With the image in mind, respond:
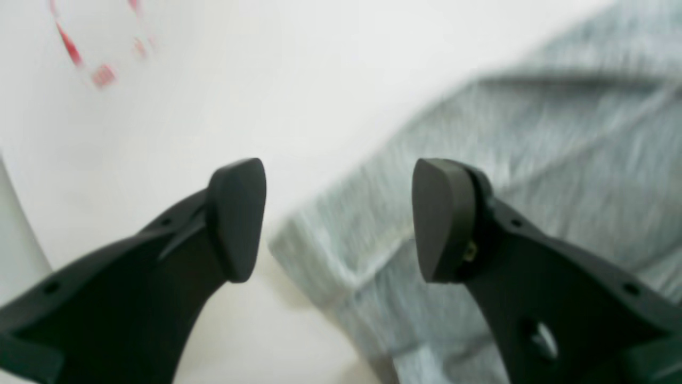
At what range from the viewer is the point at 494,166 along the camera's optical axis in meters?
0.197

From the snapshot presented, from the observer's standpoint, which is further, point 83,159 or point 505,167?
point 83,159

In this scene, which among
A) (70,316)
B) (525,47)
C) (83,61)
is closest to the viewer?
(70,316)

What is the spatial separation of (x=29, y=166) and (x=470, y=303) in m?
0.434

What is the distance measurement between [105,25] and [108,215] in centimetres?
17.1

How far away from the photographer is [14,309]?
4.7 cm

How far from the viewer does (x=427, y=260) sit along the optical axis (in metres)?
0.092

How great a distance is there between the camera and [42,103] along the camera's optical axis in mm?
270

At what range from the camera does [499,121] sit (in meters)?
0.198

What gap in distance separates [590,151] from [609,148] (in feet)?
0.043

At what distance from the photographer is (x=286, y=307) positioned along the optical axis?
26.2cm

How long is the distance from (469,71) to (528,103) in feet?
0.148

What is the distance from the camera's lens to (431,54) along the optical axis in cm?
20.3

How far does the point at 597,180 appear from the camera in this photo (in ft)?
0.654

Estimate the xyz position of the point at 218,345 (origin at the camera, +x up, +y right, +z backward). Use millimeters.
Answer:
(-148, -125, -282)

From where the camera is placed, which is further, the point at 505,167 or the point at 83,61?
the point at 83,61

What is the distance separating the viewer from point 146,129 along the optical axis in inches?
10.11

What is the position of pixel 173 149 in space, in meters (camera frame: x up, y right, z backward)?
(0.040, -0.153, -0.256)

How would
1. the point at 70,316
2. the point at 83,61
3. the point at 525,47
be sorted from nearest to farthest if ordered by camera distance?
the point at 70,316 → the point at 525,47 → the point at 83,61

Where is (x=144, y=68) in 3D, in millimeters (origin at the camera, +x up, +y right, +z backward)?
(109, -174, -247)

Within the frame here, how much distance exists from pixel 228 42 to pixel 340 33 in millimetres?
92

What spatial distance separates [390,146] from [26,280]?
409 mm
